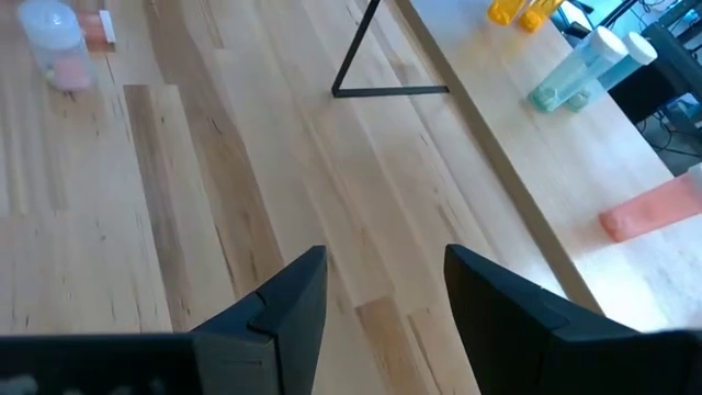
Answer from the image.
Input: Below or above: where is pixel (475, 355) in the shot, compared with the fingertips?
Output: Below.
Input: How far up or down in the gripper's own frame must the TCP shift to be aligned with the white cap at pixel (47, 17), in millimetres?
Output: 88 mm up.
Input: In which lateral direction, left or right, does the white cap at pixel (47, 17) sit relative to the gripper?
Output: Left.
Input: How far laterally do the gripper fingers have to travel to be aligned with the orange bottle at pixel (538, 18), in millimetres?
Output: 161 mm to the right.
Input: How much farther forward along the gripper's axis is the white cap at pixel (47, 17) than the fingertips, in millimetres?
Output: About 183 mm.
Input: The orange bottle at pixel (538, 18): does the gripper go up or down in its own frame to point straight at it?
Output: Up.
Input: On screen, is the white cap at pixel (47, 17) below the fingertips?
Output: No.
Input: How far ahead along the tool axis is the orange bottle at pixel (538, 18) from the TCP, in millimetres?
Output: About 282 mm.
